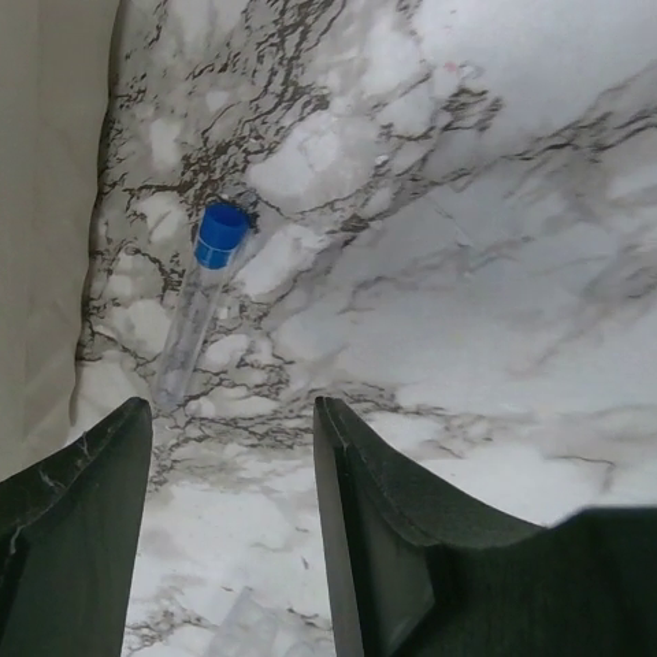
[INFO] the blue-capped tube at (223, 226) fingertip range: 5.7 centimeters.
